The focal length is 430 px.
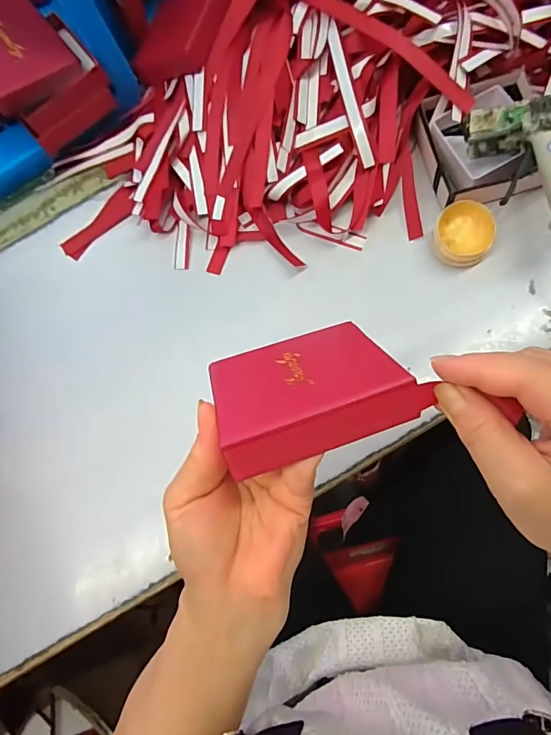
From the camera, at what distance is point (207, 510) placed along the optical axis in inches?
8.05

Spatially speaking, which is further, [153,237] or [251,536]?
[153,237]

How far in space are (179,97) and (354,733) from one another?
56.3 cm

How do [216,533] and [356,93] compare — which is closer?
[216,533]

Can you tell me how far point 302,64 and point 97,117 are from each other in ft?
0.72

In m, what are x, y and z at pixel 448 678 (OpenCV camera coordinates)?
(0.118, 0.212, 0.266)

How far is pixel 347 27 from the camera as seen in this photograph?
1.386 ft

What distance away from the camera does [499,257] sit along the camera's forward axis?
1.317ft

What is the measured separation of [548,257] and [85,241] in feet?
1.53

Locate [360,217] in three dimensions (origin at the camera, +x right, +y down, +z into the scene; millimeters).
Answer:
(85, -141, 426)

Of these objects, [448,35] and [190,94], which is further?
[190,94]

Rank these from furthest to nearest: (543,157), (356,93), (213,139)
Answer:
(213,139), (356,93), (543,157)

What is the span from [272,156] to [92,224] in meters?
0.21

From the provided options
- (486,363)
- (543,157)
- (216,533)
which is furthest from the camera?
(543,157)

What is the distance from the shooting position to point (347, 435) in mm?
187

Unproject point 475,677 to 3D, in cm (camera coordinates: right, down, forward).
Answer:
(12.8, 19.8, 24.7)

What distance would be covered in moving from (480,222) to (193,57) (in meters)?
0.33

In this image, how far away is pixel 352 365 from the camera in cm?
21.2

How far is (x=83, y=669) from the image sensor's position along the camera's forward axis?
0.61 m

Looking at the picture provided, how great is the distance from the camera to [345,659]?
0.34 meters

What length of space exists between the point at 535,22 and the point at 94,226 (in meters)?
0.49

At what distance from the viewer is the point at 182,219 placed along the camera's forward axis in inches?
18.44

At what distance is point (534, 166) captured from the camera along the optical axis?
1.214 feet
